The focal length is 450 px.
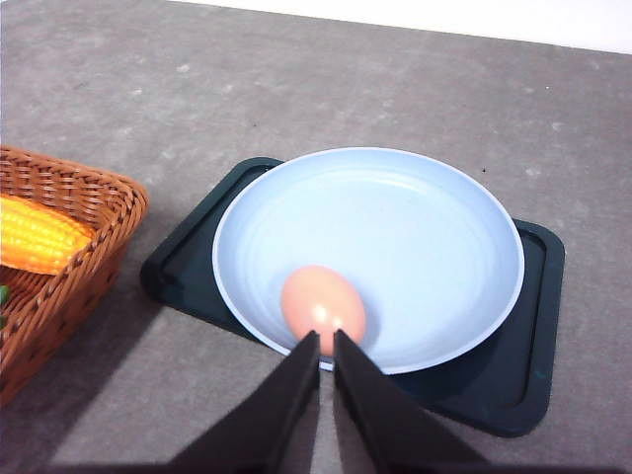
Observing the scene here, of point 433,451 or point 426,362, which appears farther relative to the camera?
point 426,362

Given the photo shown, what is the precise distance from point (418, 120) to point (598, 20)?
280mm

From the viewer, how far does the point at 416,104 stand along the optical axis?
0.47 meters

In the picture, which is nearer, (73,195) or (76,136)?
(73,195)

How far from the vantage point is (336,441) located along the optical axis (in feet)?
0.76

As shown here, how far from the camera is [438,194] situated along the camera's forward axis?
33.7 cm

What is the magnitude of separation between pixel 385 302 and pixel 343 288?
47 millimetres

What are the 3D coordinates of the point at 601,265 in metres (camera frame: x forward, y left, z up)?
(0.311, -0.192, -0.020)

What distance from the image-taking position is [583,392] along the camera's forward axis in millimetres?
248

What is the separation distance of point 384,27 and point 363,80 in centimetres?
15.6

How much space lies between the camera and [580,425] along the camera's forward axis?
0.24 m

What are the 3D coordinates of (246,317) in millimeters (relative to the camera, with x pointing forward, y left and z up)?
(254, 44, -46)

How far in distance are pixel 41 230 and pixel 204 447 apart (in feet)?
0.87

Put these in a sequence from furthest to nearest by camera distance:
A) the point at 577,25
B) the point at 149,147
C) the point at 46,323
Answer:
the point at 577,25 → the point at 149,147 → the point at 46,323

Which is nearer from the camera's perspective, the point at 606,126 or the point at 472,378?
the point at 472,378

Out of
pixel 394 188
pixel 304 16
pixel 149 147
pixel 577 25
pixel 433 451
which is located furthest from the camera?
pixel 304 16

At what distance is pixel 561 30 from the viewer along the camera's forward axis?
54.7cm

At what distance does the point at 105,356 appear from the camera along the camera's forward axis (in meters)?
0.27

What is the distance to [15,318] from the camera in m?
0.22

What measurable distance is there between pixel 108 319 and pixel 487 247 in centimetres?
25.3

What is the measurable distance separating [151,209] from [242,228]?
9.7 centimetres

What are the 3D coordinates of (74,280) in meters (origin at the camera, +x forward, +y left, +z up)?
(0.236, 0.131, -0.024)

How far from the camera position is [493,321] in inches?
9.71
